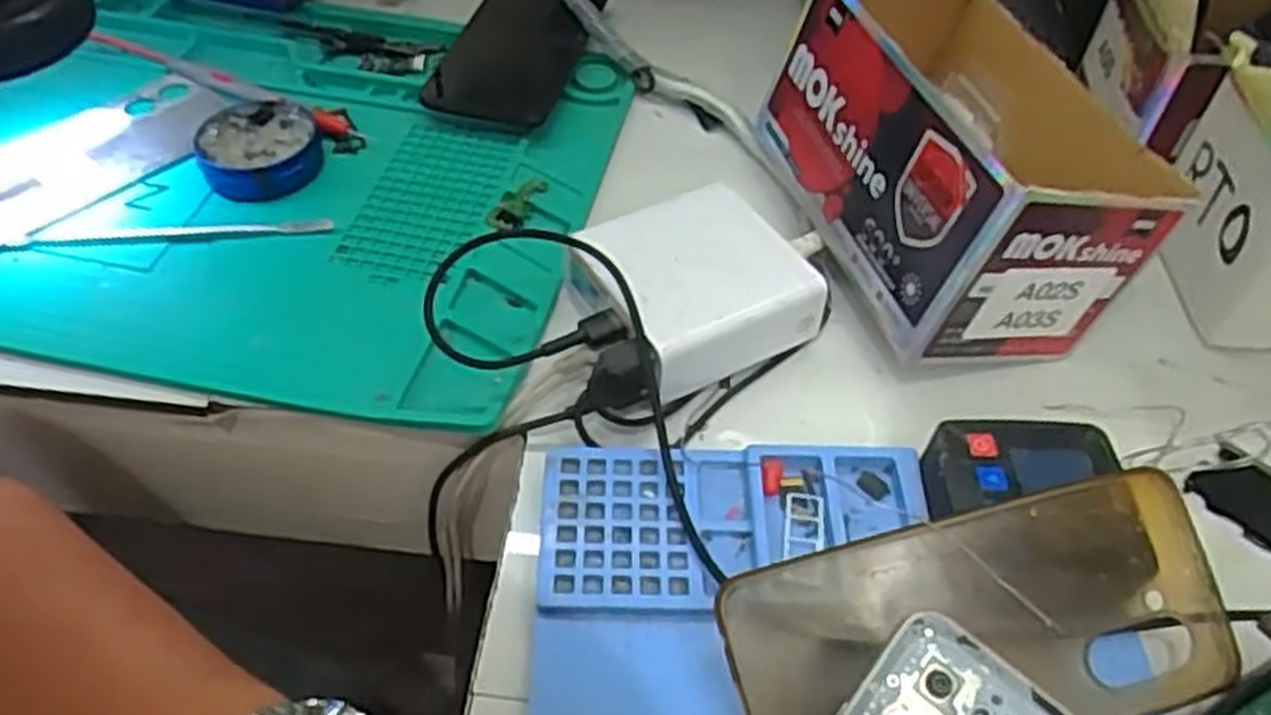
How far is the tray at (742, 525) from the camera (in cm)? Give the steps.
Edges: (540, 523), (927, 518)
True size ≈ 15.0 cm
Size in pixels = sqrt((927 - 540)^2 + (523 - 518)^2) = 387 px
Focal length ≈ 950 px
Depth = focal length * true size / size in pixels = 950 * 15.0 / 387 = 36.8 cm
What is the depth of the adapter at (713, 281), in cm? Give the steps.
Edges: (580, 312), (774, 228)
True size ≈ 9.7 cm
Size in pixels = sqrt((774 - 580)^2 + (312 - 228)^2) = 211 px
Depth = focal length * true size / size in pixels = 950 * 9.7 / 211 = 43.7 cm
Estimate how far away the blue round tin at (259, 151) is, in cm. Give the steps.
Edges: (193, 150), (324, 150)
True size ≈ 6.9 cm
Size in pixels = 324 - 193 = 131 px
Depth = focal length * true size / size in pixels = 950 * 6.9 / 131 = 50.0 cm
